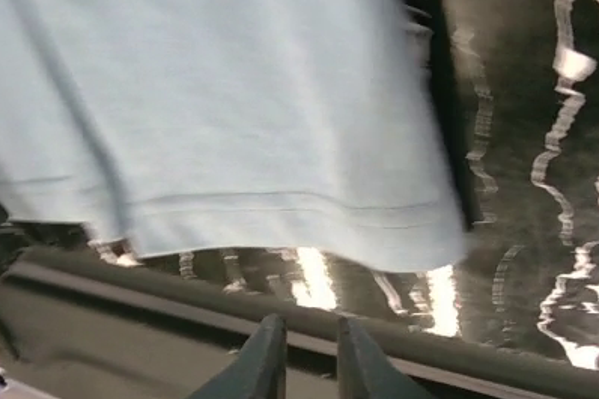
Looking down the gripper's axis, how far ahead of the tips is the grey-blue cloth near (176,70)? 0.088 metres
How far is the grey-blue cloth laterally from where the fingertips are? left by 0.044 metres
